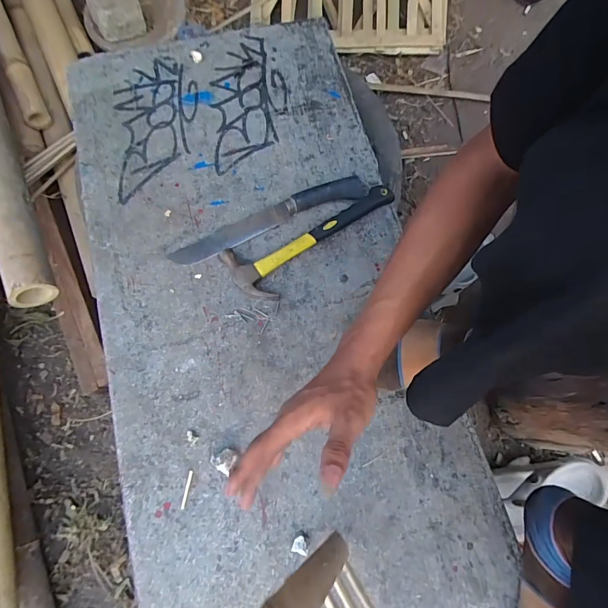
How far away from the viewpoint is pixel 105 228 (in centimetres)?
54.4

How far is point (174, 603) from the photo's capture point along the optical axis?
0.430m

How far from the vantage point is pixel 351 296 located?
0.540 m

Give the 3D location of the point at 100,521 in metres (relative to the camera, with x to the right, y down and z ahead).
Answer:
(-0.361, 0.385, 0.670)

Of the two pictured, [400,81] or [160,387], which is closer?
[160,387]

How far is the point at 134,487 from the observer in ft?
1.509

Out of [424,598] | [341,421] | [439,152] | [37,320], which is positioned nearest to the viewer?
[341,421]

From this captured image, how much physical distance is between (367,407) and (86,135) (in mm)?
585

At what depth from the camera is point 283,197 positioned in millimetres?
575

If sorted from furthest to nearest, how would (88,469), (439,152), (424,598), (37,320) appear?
(439,152) → (37,320) → (88,469) → (424,598)

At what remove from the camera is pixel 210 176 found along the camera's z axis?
0.575m

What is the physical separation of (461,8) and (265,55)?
0.746 m

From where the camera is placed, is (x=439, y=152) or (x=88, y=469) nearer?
(x=88, y=469)

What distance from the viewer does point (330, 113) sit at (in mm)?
617

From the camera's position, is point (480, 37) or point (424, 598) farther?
point (480, 37)

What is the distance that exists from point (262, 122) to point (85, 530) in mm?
758

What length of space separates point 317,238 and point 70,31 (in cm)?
86.0

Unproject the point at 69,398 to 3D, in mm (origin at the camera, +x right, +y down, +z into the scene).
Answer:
(-460, 186, 740)

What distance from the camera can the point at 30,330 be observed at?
30.22 inches

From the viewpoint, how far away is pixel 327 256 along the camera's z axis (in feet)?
1.818

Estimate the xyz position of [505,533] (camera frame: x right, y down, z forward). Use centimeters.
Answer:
(24.9, 28.4, 46.6)

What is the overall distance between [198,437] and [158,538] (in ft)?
0.389

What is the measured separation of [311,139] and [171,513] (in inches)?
22.21
